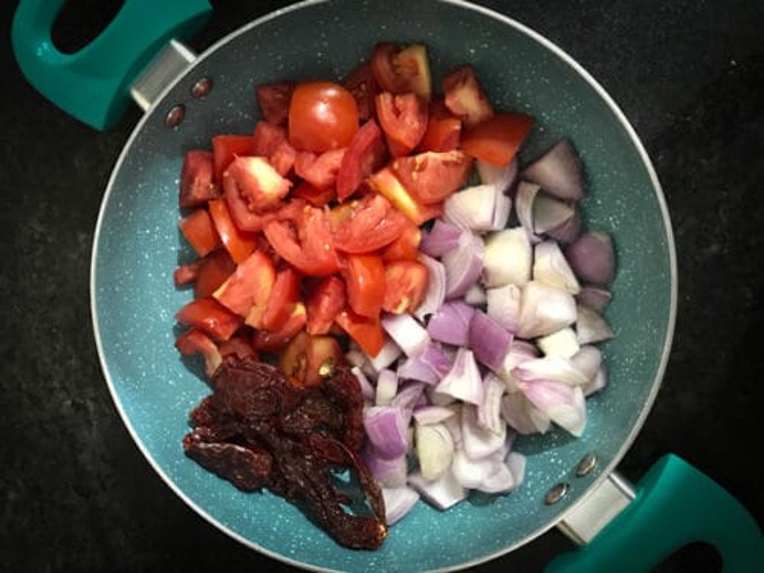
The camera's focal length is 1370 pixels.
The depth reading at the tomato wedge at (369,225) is 23.2 inches.
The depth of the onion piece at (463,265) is 23.7 inches.
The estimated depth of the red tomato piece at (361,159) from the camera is 23.5 inches.
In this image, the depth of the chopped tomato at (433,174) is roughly 23.3 inches.
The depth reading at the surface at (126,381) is 24.5 inches.
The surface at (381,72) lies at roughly 23.5 inches from the camera.
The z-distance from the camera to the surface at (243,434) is 24.2 inches.
